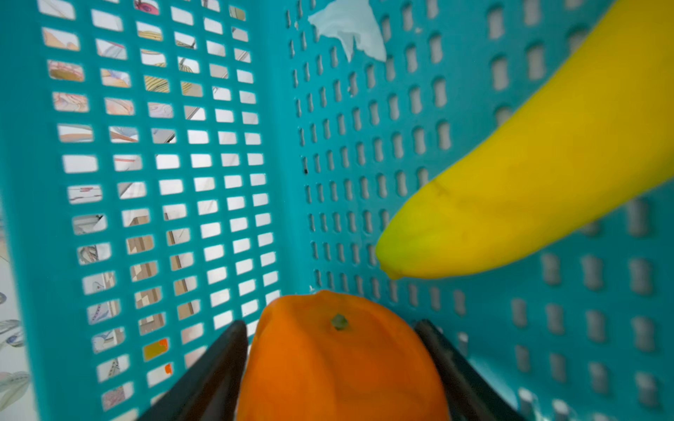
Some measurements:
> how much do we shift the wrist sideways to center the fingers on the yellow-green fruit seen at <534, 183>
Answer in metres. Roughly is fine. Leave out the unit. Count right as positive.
0.05
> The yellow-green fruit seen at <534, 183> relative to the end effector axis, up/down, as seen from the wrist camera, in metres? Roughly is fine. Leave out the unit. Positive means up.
0.07
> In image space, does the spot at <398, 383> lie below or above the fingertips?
below
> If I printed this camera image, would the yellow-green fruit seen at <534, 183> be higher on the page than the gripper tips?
yes
